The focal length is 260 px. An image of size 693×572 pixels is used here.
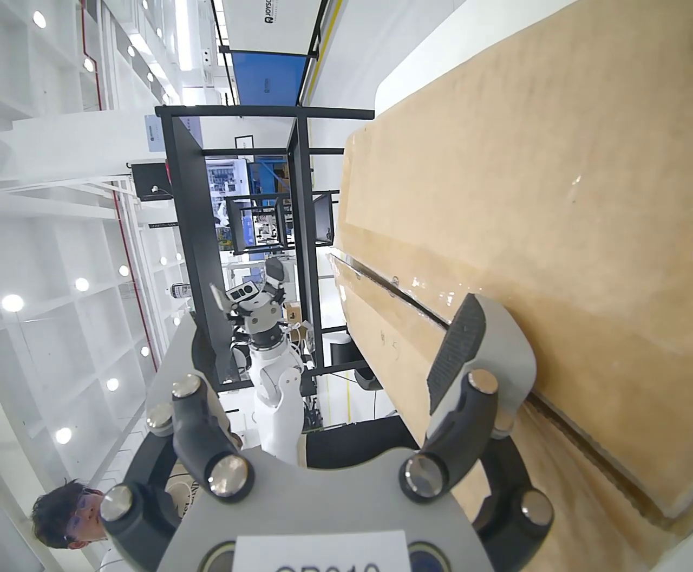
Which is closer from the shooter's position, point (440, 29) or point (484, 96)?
point (484, 96)

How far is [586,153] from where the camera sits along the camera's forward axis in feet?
0.202

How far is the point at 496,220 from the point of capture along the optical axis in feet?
0.314

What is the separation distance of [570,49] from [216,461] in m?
0.142

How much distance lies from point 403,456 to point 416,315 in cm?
11.9

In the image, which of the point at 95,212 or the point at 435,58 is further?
the point at 95,212

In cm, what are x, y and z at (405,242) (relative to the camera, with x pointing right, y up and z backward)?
(4.4, 2.8, -16.5)

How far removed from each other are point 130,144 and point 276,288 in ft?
11.629

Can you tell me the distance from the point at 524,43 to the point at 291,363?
20.25 inches

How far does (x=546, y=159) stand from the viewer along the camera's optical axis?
73 mm

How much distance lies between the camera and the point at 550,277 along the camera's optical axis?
7.7 centimetres

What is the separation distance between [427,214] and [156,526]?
15.5 cm

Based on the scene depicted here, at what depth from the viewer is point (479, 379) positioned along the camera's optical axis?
0.069 metres

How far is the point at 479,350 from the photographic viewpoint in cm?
7.6

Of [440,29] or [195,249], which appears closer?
[440,29]

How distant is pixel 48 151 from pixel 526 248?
427.1 cm

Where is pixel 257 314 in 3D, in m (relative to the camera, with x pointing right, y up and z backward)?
(-0.132, -0.047, -0.456)

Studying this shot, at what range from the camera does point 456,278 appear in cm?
12.3

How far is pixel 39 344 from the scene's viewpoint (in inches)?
110.62

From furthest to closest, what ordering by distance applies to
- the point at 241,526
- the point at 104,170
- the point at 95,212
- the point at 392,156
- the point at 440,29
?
1. the point at 95,212
2. the point at 104,170
3. the point at 440,29
4. the point at 392,156
5. the point at 241,526

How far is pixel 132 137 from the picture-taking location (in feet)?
9.130

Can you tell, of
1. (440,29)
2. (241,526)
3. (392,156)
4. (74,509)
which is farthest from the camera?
(74,509)

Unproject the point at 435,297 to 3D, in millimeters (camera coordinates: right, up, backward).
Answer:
(53, -5, -138)
